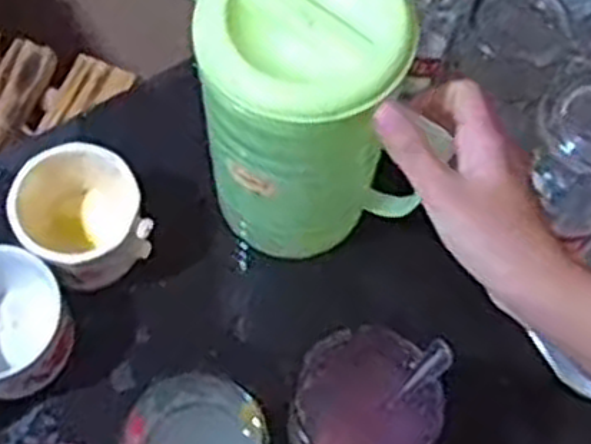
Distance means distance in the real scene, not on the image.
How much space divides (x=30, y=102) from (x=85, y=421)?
331mm

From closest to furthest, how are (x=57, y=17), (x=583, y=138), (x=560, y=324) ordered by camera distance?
1. (x=560, y=324)
2. (x=583, y=138)
3. (x=57, y=17)

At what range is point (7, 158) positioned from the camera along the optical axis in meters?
0.697

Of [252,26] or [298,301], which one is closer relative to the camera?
[252,26]

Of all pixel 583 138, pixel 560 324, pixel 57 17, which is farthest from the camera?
pixel 57 17

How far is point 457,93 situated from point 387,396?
16.4cm

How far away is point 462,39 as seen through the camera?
606 mm

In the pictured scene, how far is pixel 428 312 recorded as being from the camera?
675 millimetres

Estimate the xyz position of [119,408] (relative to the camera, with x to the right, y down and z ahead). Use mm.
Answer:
(-110, 117, 628)

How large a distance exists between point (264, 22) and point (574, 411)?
0.310 meters

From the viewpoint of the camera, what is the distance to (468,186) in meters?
0.501

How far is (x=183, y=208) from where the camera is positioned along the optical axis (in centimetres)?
68.6

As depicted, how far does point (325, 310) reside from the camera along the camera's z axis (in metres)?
0.680

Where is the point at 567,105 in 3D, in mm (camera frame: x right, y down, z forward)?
(151, -65, 585)

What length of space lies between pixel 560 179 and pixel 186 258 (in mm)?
241

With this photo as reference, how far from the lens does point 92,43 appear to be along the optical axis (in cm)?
109.2

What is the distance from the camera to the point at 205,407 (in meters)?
0.565

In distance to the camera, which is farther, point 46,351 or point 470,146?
point 46,351

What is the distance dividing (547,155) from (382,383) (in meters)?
0.160

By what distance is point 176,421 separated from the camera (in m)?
0.556

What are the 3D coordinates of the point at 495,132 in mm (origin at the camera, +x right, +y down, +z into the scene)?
(100, -45, 522)

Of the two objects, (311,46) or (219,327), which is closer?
(311,46)

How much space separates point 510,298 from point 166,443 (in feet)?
0.652
